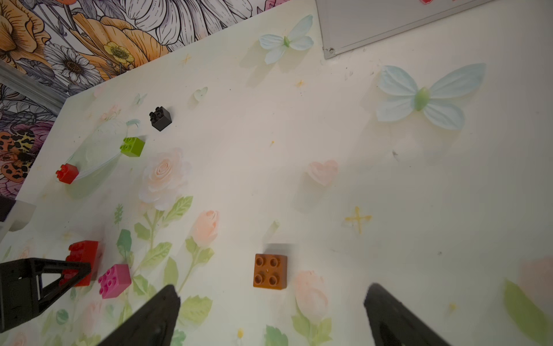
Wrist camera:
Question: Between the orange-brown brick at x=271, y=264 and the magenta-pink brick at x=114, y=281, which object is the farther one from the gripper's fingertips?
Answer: the magenta-pink brick

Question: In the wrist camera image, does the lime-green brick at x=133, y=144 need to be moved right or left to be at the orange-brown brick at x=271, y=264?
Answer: right

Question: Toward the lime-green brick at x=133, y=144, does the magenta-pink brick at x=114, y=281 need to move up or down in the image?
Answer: up

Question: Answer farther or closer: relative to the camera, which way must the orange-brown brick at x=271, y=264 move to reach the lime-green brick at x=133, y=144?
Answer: farther

